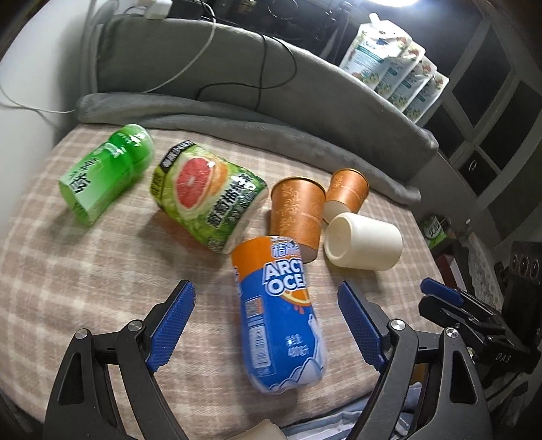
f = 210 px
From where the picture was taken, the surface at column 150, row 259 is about 0.172m away.
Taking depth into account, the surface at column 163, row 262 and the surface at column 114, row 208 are 0.087m apart.
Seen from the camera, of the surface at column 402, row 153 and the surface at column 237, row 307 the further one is the surface at column 402, row 153.
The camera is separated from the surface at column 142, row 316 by 0.139m.
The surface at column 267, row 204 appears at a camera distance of 0.284m.
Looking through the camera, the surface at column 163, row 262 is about 0.177m away.
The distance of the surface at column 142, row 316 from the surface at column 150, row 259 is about 0.055m.
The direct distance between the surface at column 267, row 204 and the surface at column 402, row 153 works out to 0.396m.
